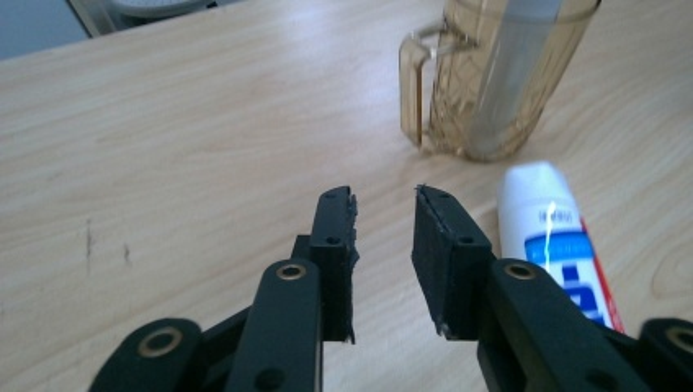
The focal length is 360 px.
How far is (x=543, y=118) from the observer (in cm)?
27.4

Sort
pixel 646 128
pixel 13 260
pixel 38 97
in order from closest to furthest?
pixel 13 260, pixel 646 128, pixel 38 97

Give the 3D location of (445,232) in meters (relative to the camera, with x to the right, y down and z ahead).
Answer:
(0.022, 0.008, 0.081)

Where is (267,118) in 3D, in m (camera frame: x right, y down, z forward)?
(-0.064, -0.063, 0.284)

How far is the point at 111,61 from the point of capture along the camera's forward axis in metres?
0.35

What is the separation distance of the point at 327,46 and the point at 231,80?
101 mm

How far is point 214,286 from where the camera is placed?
19.5cm

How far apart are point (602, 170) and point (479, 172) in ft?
0.27

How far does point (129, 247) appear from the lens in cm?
21.2

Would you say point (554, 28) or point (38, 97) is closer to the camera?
point (554, 28)

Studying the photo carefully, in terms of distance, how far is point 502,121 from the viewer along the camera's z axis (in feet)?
0.71

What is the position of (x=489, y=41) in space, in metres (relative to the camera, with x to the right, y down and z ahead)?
(0.074, -0.080, 0.183)

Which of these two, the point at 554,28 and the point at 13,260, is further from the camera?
the point at 13,260

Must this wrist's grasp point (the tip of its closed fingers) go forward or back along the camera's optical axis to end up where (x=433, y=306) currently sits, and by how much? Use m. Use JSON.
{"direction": "back", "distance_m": 0.026}

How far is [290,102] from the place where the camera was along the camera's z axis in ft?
0.97

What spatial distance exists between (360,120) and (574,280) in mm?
181

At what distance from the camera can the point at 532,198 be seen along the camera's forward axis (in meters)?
0.18

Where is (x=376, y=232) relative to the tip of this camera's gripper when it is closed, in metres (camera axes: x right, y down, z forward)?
(0.008, 0.014, 0.100)

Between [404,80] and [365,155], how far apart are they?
62 mm

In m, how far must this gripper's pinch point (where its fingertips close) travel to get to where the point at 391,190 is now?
0.12

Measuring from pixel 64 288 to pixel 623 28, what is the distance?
0.51m

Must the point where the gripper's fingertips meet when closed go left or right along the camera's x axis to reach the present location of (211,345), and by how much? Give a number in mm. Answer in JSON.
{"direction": "left", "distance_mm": 34}

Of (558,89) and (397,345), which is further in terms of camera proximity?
(558,89)

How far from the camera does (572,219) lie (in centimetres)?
17.2

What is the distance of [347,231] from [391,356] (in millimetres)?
110

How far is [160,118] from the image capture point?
29.0 centimetres

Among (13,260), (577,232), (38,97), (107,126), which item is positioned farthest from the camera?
(38,97)
